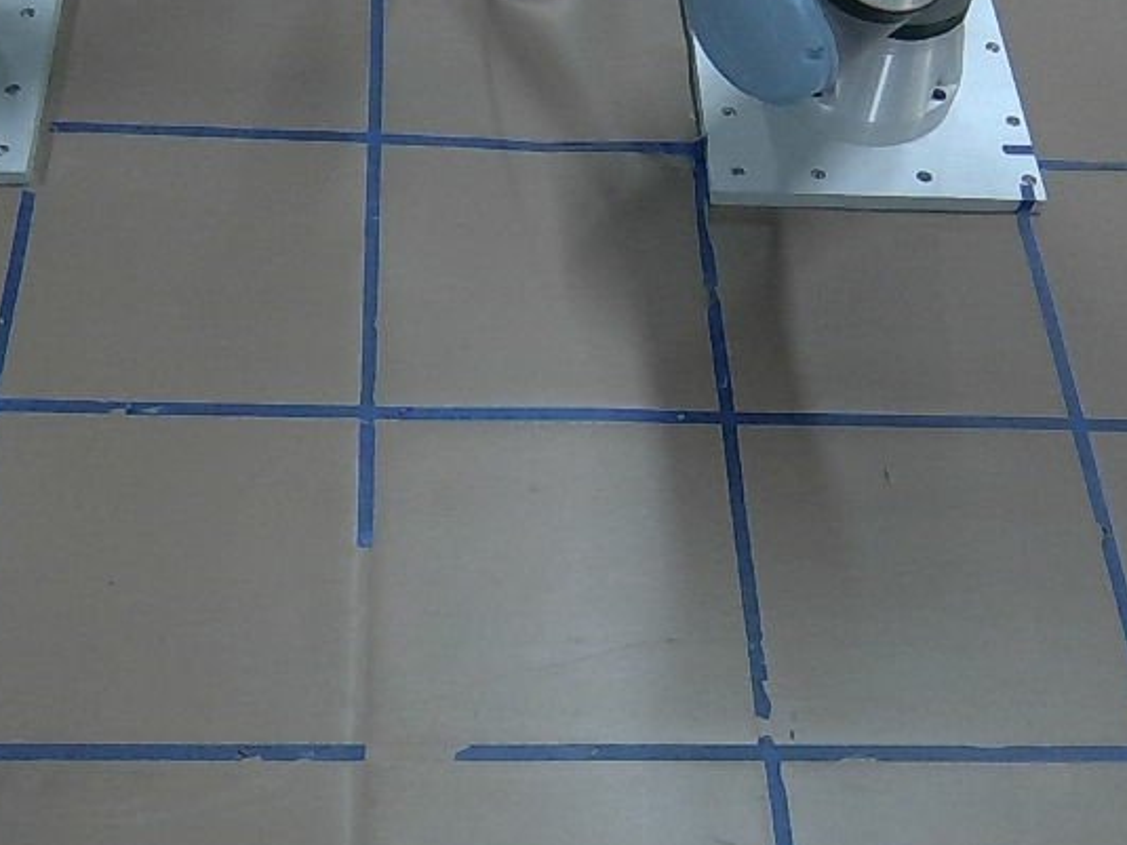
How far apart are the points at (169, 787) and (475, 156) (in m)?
0.525
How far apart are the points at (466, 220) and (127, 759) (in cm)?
45.7
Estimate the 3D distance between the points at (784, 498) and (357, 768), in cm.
32.8
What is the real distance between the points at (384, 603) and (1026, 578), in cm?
40.8
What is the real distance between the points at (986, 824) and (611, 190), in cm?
51.9
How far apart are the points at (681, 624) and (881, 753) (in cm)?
14.0
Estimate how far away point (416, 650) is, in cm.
88.8
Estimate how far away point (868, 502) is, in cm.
95.2
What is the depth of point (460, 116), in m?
1.104
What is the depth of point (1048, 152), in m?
1.116
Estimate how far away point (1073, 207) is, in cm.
109.1
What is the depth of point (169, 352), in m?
0.987
